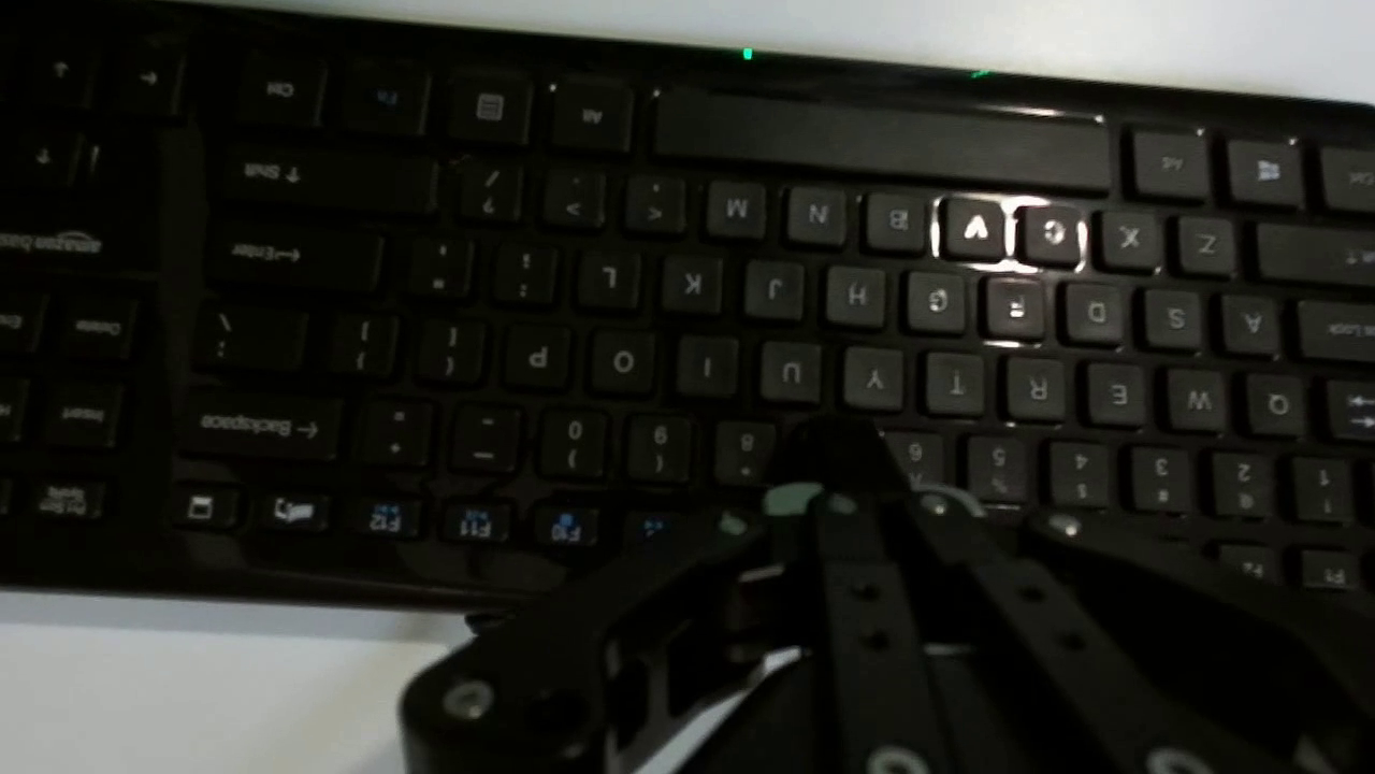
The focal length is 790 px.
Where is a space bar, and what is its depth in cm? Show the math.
Position in the image: (881, 141)
Edges: (656, 122), (1107, 160)
Size in pixels = sqrt((1107 - 656)**2 + (160 - 122)**2) = 453 px
Real size ~ 10.9 cm
Depth = focal length * real size / size in pixels = 790 * 10.9 / 453 = 19.0 cm
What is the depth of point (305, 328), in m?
0.174
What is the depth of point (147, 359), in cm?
17.2
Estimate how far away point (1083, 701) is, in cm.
7.7
